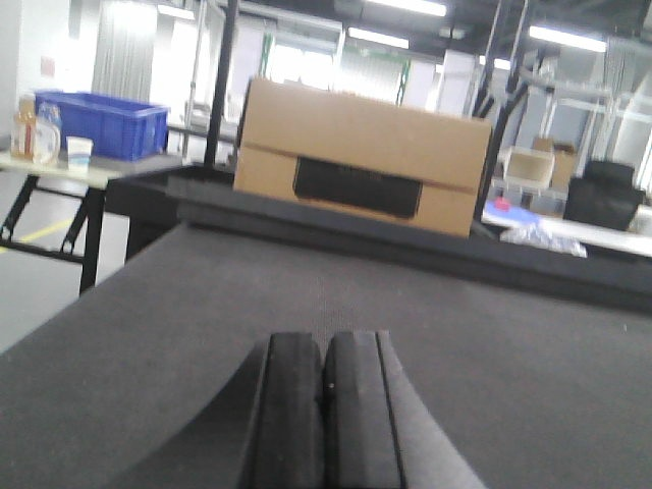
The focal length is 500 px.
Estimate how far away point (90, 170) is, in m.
1.310
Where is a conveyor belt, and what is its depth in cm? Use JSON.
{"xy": [535, 382], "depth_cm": 56.4}
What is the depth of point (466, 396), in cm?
50.3
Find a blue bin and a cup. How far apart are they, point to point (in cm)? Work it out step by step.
Blue bin: at (127, 129), depth ≈ 138.9 cm
Cup: at (79, 147), depth ≈ 131.5 cm
Offset in the image plane ≈ 11.3 cm
Depth offset = 138.9 - 131.5 = 7.4 cm
Distance = sqrt(offset in the image plane^2 + depth offset^2) = sqrt(11.3^2 + 7.4^2) = 13.5 cm
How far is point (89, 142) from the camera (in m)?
1.325
